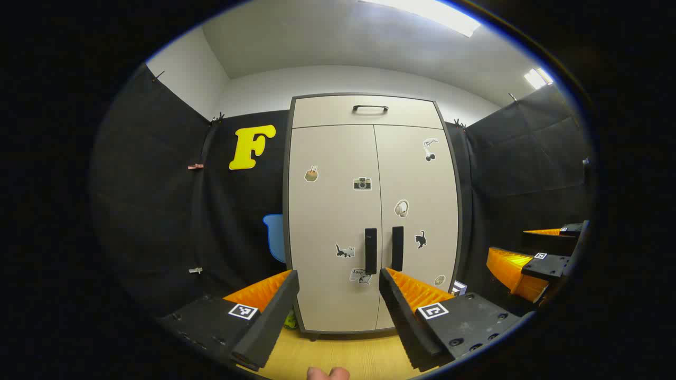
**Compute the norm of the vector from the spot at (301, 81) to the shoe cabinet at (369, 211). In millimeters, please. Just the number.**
1454

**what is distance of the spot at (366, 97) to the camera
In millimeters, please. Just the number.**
515

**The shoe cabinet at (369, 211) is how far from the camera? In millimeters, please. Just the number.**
455

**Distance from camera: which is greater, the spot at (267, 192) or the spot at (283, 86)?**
spot at (283, 86)

